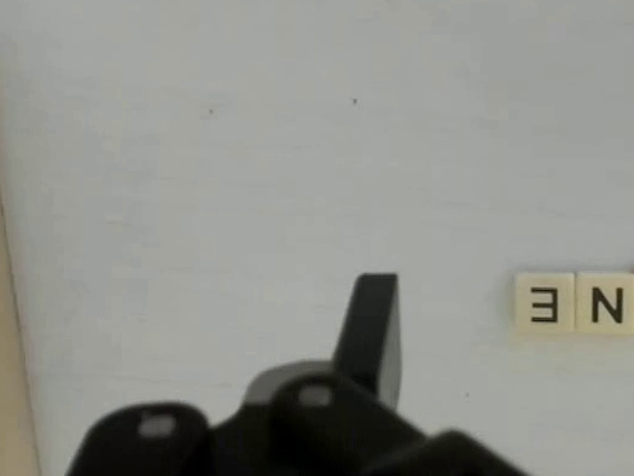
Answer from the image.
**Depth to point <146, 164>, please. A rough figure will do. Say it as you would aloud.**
Twenty-nine centimetres

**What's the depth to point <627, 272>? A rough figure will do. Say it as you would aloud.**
Twenty-six centimetres

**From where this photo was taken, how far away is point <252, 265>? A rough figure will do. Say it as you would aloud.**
Twenty-nine centimetres

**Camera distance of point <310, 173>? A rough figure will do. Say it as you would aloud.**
Twenty-eight centimetres

